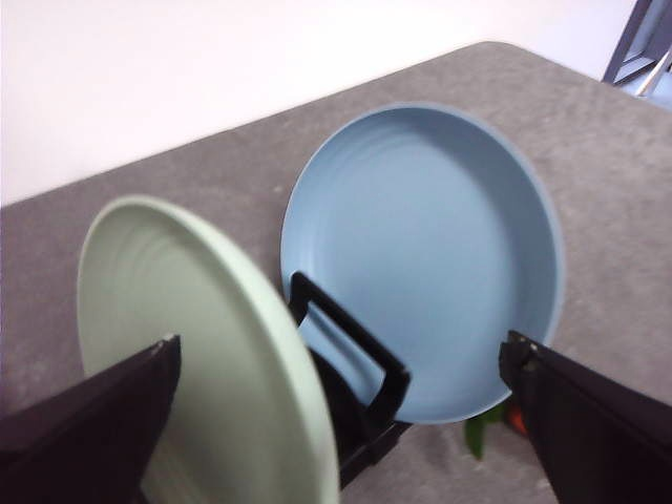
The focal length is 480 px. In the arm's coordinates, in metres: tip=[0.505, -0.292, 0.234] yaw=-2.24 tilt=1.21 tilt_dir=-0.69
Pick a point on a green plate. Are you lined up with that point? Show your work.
Green plate: pixel (248, 436)
Going straight down, the gripper lands at: (334, 472)
Offset right in the image ≈ -0.039 m
Offset up in the image ≈ 0.023 m
Image right, in the arm's axes = (cos(yaw), sin(yaw)) = (cos(-2.24), sin(-2.24)) = (-0.620, -0.784)
Image up, in the arm's axes = (-sin(yaw), cos(yaw)) = (0.784, -0.620)
Move = offset right * image right + offset up * image up = -0.039 * (-0.620, -0.784) + 0.023 * (0.784, -0.620) = (0.042, 0.016) m
Target = tip + move = (0.505, -0.292) + (0.042, 0.016) = (0.547, -0.276) m
Length of the move = sqrt(0.042^2 + 0.016^2) = 0.045 m
Lined up (within 0.02 m)? 0.045 >= 0.02, so no
